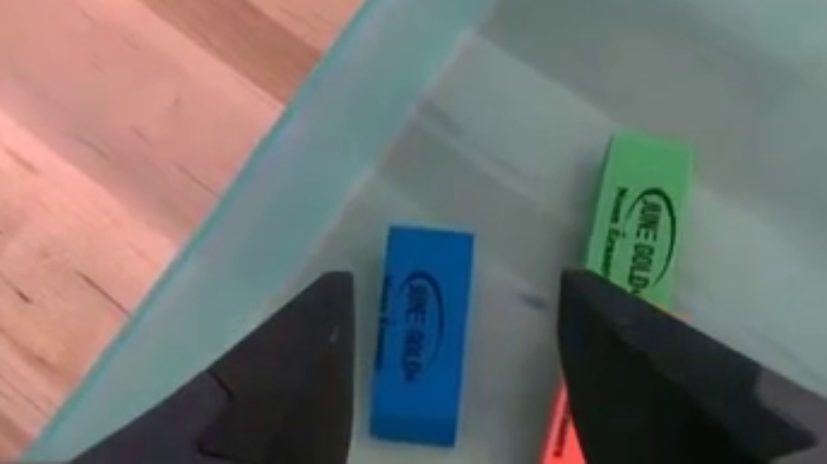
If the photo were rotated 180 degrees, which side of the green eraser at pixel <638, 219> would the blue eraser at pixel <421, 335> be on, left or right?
right

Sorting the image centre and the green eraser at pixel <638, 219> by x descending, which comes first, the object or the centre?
the object

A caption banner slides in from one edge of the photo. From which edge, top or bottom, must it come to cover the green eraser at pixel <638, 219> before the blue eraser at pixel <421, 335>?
top

